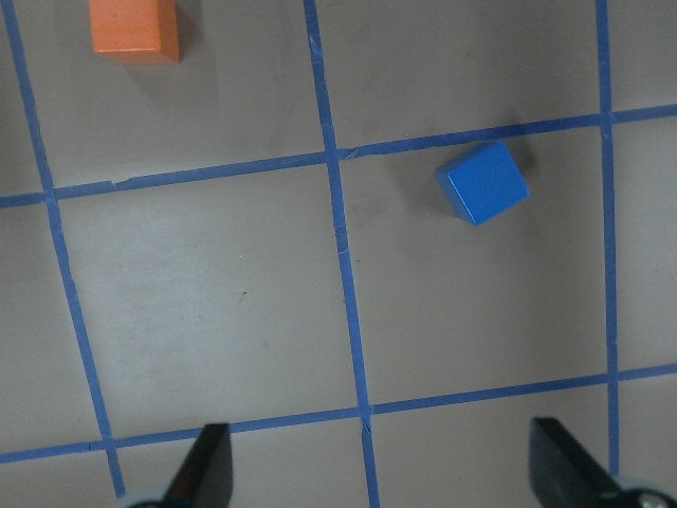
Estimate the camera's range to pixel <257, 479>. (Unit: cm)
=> 47.8 cm
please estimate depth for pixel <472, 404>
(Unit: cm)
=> 46.7 cm
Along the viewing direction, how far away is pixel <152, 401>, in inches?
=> 18.1 in
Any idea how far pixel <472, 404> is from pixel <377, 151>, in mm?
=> 253 mm
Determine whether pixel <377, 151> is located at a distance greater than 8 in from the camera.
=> yes
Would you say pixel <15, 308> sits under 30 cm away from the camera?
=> no
